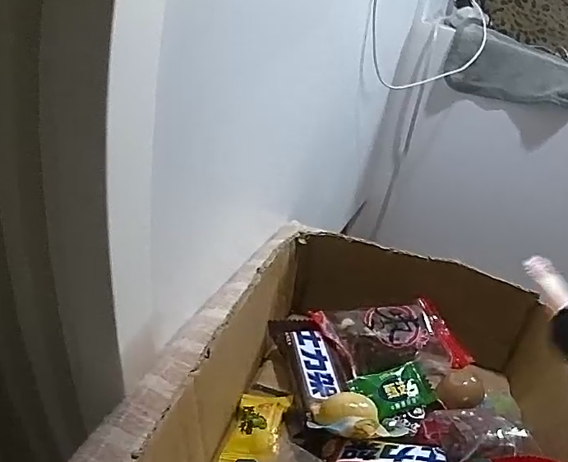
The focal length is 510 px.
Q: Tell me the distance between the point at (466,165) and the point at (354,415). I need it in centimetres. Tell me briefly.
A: My estimate is 65.0 cm.
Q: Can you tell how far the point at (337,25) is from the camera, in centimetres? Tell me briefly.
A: It's roughly 42.7 cm from the lens.
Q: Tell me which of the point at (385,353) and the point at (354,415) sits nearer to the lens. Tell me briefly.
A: The point at (354,415) is the nearer one.
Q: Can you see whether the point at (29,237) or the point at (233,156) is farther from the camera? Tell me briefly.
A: My answer is the point at (233,156).
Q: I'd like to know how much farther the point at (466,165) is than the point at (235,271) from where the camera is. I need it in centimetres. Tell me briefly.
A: It's 38.6 cm deeper.
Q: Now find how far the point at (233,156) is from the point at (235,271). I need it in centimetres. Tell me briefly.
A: It comes to 9.9 cm.
